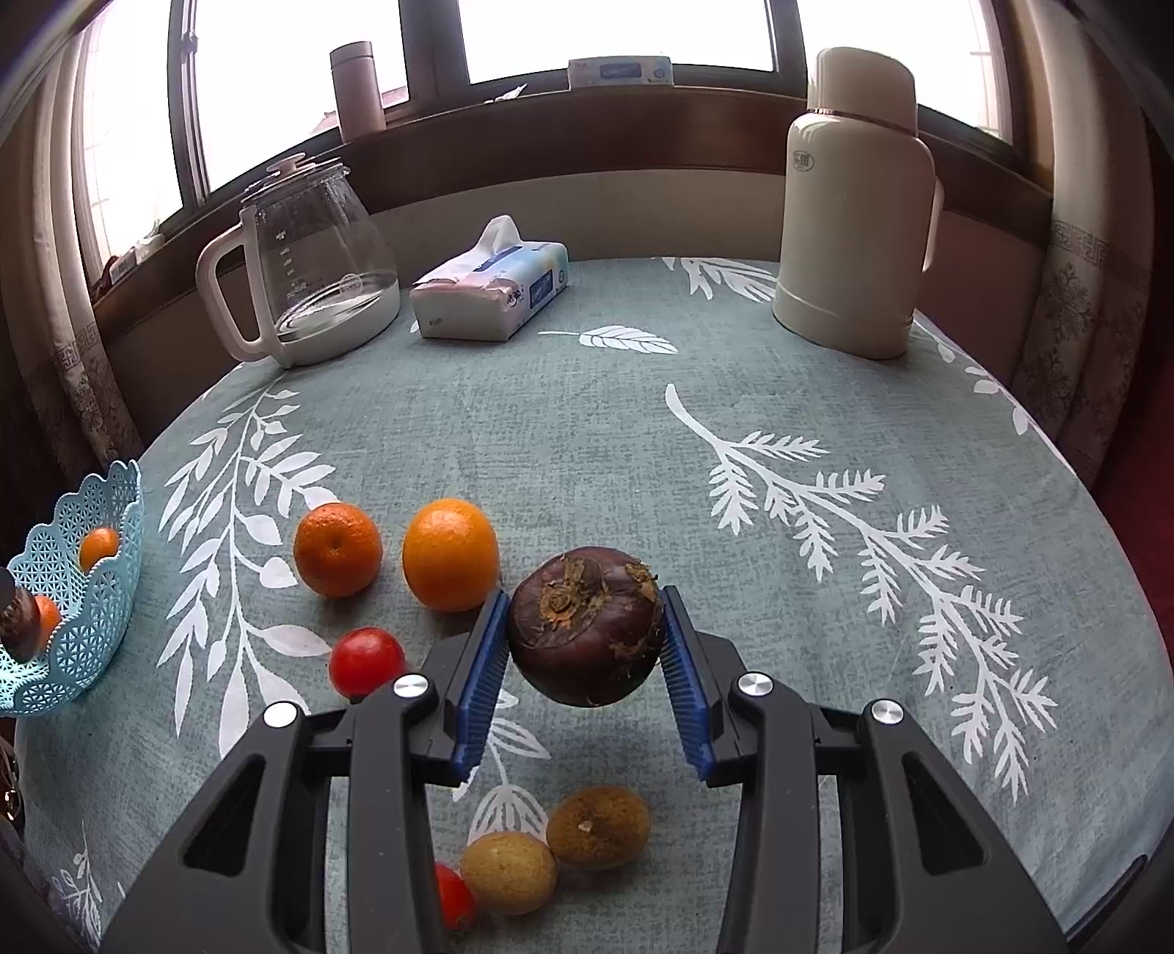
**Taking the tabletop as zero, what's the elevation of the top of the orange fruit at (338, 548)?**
33 mm

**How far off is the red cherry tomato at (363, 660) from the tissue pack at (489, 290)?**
276 mm

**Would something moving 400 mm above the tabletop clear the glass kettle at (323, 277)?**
Yes

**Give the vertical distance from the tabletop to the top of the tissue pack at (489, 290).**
57 mm

